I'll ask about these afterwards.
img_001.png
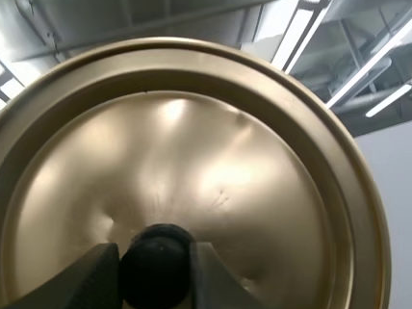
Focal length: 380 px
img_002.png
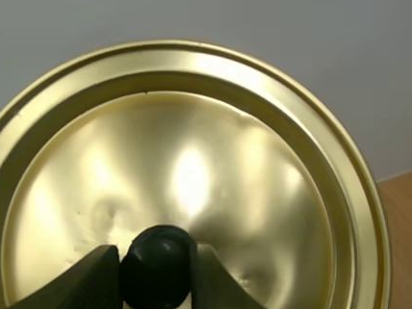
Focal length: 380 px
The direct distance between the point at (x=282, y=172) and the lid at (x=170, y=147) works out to 2.0 in.
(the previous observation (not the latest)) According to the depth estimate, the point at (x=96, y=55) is 6.3 in from the camera.
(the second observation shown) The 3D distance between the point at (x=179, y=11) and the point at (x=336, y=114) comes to 8.2 in.
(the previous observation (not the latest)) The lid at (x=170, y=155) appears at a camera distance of 6.2 in.
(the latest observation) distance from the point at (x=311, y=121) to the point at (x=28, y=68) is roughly 8.7 in
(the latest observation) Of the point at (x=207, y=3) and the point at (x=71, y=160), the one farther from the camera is the point at (x=207, y=3).
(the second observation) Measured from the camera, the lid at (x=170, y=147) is 6.8 in away.
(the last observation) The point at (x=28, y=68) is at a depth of 11.1 in.
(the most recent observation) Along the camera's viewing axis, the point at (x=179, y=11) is 11.0 in out.
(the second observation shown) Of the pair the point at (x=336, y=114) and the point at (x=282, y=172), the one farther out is the point at (x=336, y=114).
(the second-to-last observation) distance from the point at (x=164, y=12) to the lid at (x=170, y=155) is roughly 87.1 in
